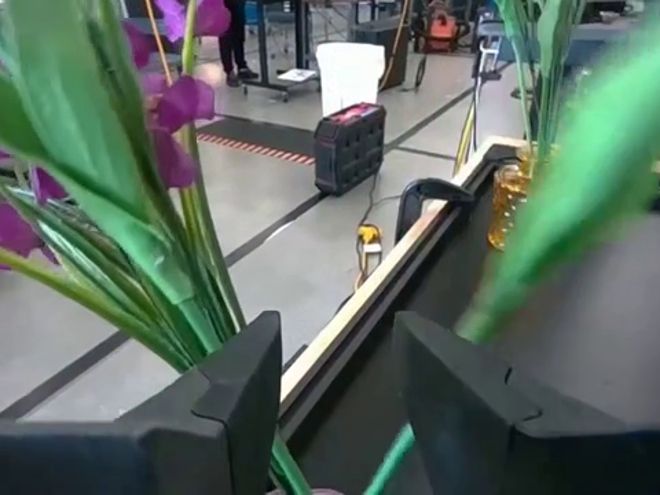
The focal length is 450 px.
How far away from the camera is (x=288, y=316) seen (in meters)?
1.636

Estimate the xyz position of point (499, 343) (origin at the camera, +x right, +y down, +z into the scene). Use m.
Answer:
(0.136, 0.077, 0.366)

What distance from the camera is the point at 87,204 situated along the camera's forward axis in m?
0.106

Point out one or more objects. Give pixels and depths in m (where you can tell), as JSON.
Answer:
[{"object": "yellow vase", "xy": [513, 206]}, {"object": "green stems", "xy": [200, 275], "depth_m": 0.125}]

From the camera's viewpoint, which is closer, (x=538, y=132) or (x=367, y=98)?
(x=538, y=132)

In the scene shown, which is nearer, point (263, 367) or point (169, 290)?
point (263, 367)

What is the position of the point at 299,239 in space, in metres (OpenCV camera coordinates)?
(-0.149, -0.035, 2.085)

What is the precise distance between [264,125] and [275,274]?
6.291 ft

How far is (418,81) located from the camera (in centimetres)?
442.8

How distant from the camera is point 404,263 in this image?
1.429ft

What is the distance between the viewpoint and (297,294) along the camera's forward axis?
68.79 inches

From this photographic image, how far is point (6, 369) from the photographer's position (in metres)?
1.381

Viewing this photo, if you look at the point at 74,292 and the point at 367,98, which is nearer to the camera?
the point at 74,292

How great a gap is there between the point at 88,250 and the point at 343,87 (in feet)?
10.132

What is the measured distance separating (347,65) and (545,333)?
2863 mm

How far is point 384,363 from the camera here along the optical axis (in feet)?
1.152

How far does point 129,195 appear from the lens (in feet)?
0.352

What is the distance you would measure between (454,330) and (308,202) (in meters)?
2.048
